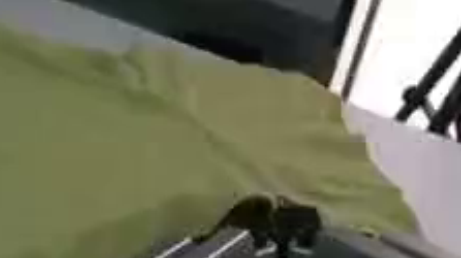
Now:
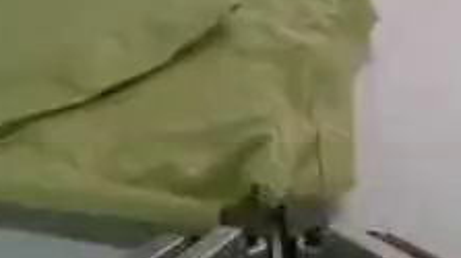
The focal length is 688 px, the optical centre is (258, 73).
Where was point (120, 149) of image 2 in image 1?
out of view
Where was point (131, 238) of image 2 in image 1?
out of view
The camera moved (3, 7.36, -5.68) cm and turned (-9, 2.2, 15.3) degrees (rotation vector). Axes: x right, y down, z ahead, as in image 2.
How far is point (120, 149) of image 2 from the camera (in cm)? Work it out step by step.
Same point in image 1: out of view, so can't triangulate
Depth ≈ 28.6 cm
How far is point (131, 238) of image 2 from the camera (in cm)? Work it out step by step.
Same point in image 1: out of view, so can't triangulate
Depth ≈ 24.5 cm
